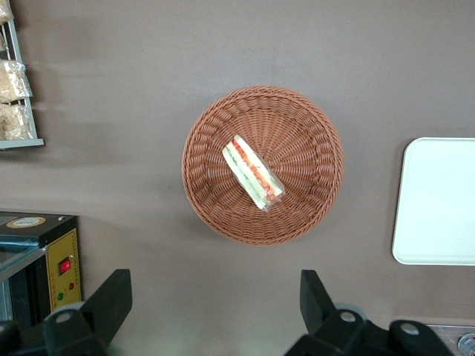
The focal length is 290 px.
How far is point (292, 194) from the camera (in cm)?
57.4
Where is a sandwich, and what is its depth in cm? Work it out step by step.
Position in the image: (252, 173)
Opposite edges: (240, 182), (264, 162)
Span in the image = sqrt((264 - 240)^2 + (182 - 162)^2) = 31 px
True span ≈ 5.3 cm
Depth = focal length * true span / span in the image = 290 * 5.3 / 31 = 49.6 cm
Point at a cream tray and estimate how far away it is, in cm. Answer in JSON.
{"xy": [438, 201], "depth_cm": 58.0}
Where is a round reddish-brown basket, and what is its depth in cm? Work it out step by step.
Position in the image: (304, 133)
Opposite edges: (181, 165), (343, 165)
Span in the image = 343 - 181 = 162 px
True span ≈ 29.2 cm
Depth = focal length * true span / span in the image = 290 * 29.2 / 162 = 52.3 cm
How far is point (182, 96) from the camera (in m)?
0.554
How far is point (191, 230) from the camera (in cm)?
60.8
